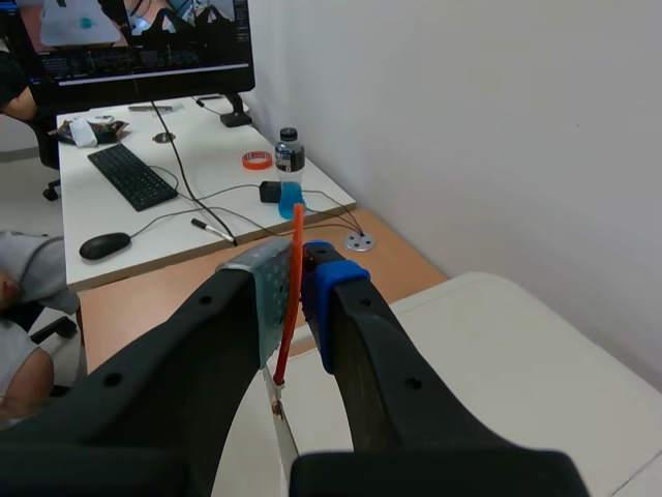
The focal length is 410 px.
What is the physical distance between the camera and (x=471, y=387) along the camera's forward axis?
1.408ft

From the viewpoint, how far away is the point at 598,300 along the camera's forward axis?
23.43 inches

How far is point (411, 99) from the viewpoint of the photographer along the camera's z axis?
81.1 cm

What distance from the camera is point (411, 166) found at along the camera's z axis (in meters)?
0.875

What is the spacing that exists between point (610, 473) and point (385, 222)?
0.730 m

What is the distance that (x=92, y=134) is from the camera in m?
1.327

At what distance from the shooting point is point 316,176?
118.8cm

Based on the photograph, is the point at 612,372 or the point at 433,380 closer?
the point at 433,380

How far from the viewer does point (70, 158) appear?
1251mm

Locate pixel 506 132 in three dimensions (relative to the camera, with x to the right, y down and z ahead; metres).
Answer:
(0.271, -0.182, 0.643)

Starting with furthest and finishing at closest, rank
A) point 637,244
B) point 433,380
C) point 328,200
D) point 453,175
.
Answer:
point 328,200, point 453,175, point 637,244, point 433,380

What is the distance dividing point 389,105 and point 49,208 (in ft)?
7.373

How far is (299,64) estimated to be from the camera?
1160 millimetres

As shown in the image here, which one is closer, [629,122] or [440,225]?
[629,122]

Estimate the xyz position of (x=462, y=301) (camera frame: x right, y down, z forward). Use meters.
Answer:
(0.163, 0.072, 0.522)

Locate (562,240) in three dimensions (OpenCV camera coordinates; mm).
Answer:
(346, -8, 618)

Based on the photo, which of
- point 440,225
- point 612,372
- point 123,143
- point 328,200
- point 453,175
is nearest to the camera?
point 612,372

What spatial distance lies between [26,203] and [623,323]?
2.842m

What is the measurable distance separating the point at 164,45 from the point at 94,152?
17.05 inches

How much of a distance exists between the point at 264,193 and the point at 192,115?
712mm

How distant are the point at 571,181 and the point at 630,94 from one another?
132mm

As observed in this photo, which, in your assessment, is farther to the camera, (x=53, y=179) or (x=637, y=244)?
(x=53, y=179)

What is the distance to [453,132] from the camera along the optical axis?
74.0 cm
